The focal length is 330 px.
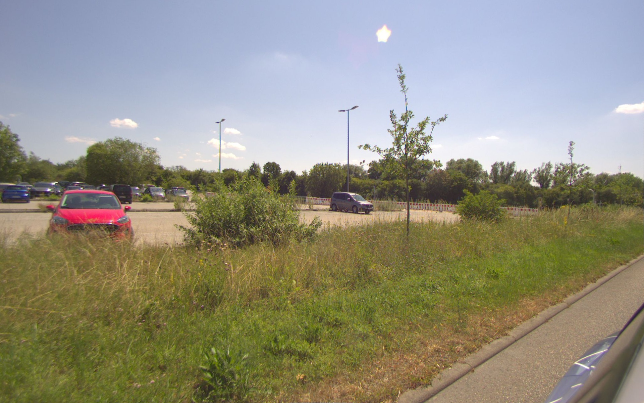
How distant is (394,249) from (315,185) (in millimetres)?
54877

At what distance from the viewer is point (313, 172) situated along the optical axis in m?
61.7

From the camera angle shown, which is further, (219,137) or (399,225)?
(219,137)

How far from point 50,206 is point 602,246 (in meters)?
15.3

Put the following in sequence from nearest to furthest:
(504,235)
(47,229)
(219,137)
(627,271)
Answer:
(47,229)
(627,271)
(504,235)
(219,137)

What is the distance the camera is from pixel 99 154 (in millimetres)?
47551

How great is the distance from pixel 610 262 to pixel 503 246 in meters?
2.29

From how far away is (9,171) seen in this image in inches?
1726

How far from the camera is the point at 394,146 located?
32.5ft

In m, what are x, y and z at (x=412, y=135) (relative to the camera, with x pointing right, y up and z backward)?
(2.61, 1.64, -9.14)

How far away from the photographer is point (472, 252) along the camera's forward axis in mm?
7680

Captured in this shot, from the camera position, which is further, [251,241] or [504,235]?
[504,235]

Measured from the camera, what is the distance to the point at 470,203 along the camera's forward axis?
17.5m

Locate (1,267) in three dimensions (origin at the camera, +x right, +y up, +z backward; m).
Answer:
(-4.45, -0.94, -4.69)

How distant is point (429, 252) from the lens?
24.9 feet

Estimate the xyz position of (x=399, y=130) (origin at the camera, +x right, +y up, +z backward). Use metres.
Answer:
(2.35, 1.85, -9.58)

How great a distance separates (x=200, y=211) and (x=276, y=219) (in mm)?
1944

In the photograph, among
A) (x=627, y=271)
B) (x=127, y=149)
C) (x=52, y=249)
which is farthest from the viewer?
(x=127, y=149)

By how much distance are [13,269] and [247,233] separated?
4.40 meters

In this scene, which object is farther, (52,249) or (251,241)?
(251,241)

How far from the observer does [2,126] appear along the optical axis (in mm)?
42456

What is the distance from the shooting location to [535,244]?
32.4 ft

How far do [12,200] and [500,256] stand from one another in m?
35.3
